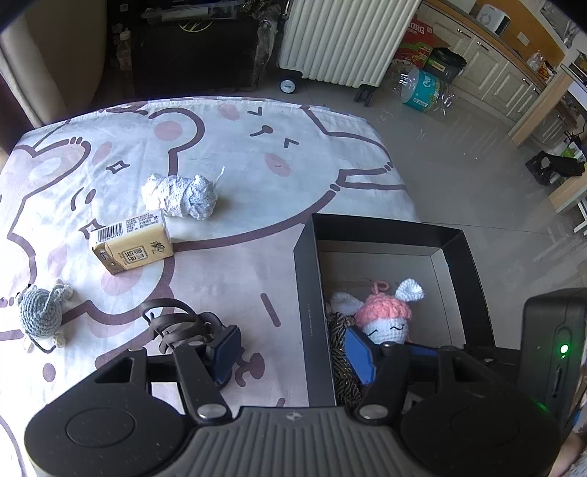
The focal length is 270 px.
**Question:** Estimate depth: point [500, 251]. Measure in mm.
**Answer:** Roughly 667mm from the viewpoint.

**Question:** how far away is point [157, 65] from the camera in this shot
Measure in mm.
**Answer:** Close to 509mm.

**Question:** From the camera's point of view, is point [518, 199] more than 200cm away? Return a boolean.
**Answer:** False

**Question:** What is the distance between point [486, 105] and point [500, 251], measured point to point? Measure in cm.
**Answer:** Roughly 134.8cm in a straight line.

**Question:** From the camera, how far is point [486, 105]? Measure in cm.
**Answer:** I'd say 123.6cm.

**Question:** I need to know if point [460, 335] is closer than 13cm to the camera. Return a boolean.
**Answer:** False

